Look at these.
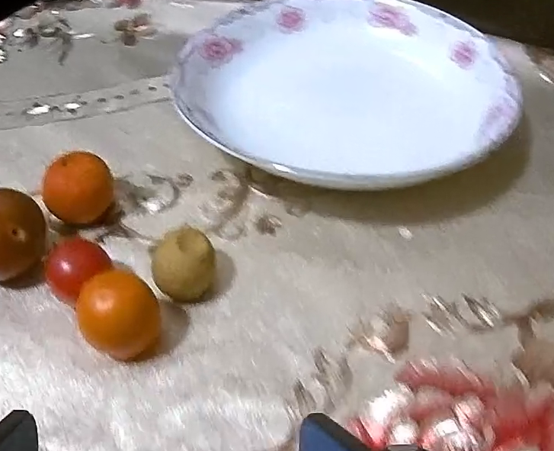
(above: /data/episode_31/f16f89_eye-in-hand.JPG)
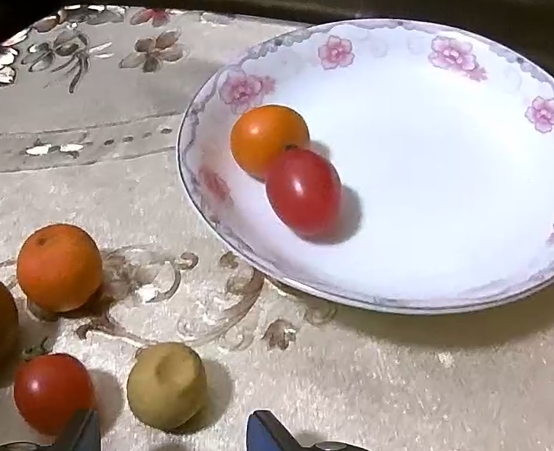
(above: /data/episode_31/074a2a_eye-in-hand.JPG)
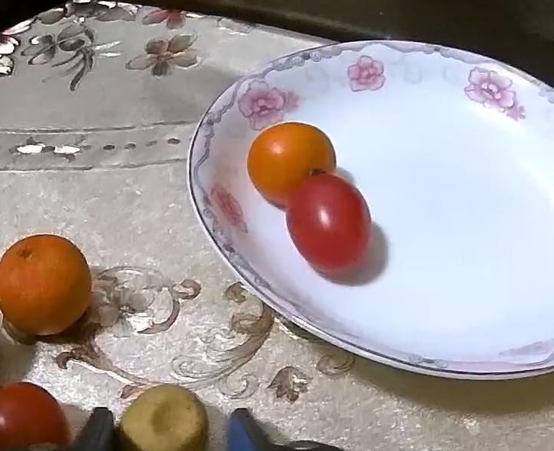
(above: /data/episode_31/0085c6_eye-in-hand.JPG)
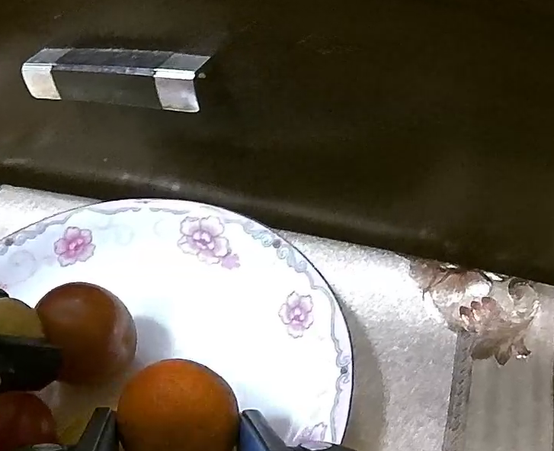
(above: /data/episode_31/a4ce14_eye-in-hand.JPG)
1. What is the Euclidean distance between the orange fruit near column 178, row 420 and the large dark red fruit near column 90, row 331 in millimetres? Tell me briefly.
About 81 millimeters, straight-line.
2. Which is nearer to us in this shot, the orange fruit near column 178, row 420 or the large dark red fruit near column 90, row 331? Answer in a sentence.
The orange fruit is nearer the lens.
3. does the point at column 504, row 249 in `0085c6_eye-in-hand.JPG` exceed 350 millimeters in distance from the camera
No.
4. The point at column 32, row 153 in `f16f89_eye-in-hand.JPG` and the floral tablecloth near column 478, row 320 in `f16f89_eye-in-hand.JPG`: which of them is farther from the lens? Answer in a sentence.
The point at column 32, row 153 in `f16f89_eye-in-hand.JPG` is farther.
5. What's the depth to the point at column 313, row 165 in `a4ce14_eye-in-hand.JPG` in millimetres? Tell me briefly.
Looks like 251 millimeters.
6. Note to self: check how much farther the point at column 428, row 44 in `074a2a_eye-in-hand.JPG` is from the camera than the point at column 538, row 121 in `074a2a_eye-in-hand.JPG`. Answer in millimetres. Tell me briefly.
About 37 millimeters.
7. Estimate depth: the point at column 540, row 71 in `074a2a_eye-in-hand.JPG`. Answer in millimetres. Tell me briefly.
Looks like 245 millimeters.
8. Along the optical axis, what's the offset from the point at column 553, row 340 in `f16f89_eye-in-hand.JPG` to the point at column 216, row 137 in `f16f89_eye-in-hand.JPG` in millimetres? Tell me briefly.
About 51 millimeters further away.
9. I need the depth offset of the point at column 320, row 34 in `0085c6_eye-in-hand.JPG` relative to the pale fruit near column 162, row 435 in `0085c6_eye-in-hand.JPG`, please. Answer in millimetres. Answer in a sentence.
Depth difference is 195 millimeters.
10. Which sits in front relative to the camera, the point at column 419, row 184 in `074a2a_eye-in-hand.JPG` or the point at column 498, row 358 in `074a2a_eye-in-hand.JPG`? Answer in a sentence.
The point at column 498, row 358 in `074a2a_eye-in-hand.JPG` is in front.
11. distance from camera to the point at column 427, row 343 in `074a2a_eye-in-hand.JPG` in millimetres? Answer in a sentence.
The depth is 197 millimeters.
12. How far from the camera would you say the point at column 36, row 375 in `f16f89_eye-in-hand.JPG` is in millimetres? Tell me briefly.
Estimated at 203 millimeters.
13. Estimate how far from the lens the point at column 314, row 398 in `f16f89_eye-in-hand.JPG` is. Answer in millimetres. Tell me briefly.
Approximately 195 millimeters.
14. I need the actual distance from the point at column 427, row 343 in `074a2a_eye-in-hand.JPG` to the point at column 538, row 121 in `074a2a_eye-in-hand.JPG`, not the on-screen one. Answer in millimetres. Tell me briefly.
Looks like 124 millimeters.
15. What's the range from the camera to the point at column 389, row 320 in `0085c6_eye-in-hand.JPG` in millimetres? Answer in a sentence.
The depth is 184 millimeters.
